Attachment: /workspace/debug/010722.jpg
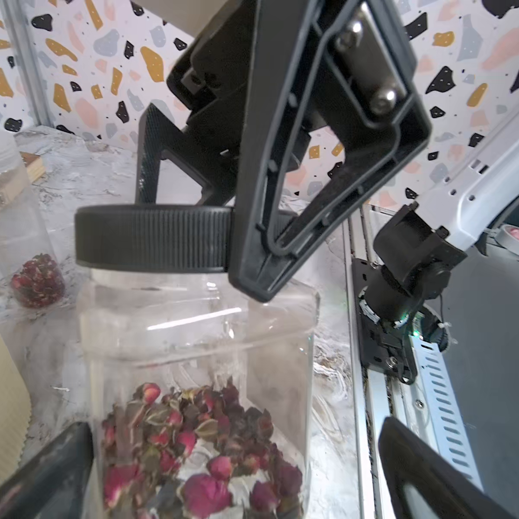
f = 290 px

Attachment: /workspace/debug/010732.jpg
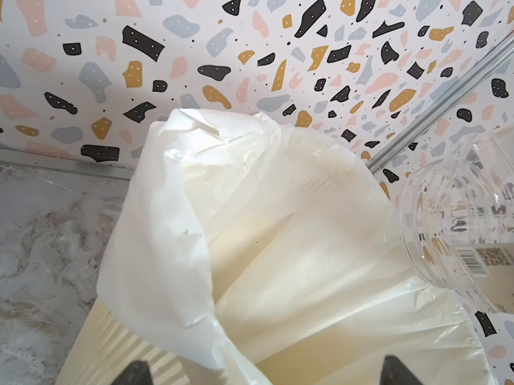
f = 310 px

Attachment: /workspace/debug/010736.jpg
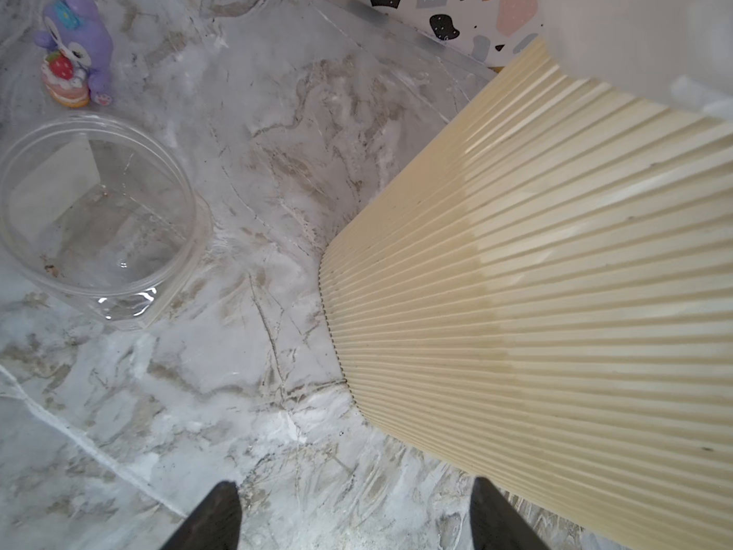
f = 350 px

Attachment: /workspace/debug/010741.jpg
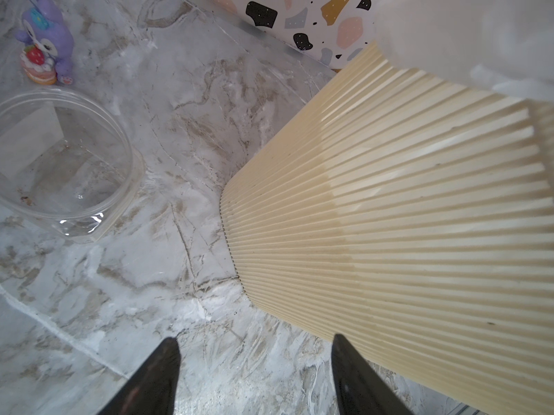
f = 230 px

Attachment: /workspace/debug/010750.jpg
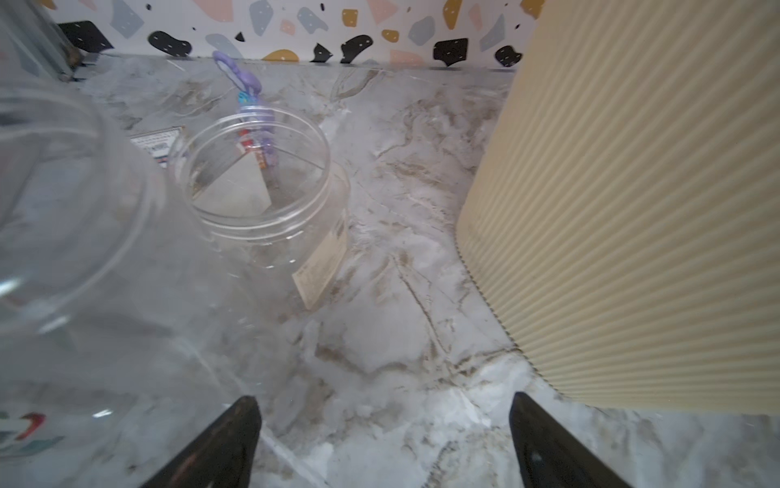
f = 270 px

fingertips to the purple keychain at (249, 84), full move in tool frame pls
Left by 0.110 meters, up by 0.102 meters and forward by 0.194 meters.
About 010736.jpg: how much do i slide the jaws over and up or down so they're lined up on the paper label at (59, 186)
Left by 0.208 meters and up by 0.043 meters.
